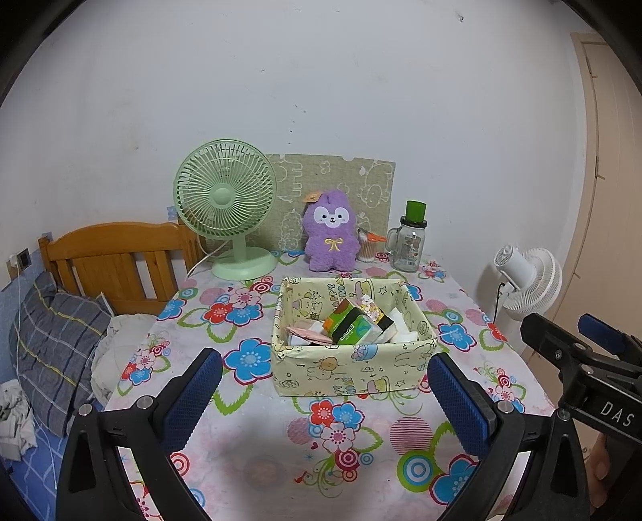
Which is farther away in this picture, the spot at column 439, row 306 or the fluffy purple plush toy located at column 331, row 236? Reply in plain English.
The fluffy purple plush toy located at column 331, row 236, it's more distant.
The table located at column 458, row 292 is how far from the camera in centimetres? Reply in plain English.
55.8 cm, roughly.
the wooden bed headboard located at column 112, row 256 or the soft fabric box located at column 348, row 372 nearer to camera
Reply in plain English.
The soft fabric box is nearer.
Which is closer: the spot at column 397, row 120, the round mint-green desk fan located at column 226, row 204? Reply in plain English.
That's the round mint-green desk fan located at column 226, row 204.
So how far away from us is the spot at column 336, row 94 in this picture in centimetres? Reply in plain English.
It's roughly 53.1 cm from the lens.
Compare the depth of the spot at column 171, row 406 and the spot at column 366, row 361. Which is farther? Reply in plain English.
I think the spot at column 366, row 361.
depth from camera for the spot at column 293, row 85
(in centimetres) Reply in plain English.
50.8 cm from the camera.
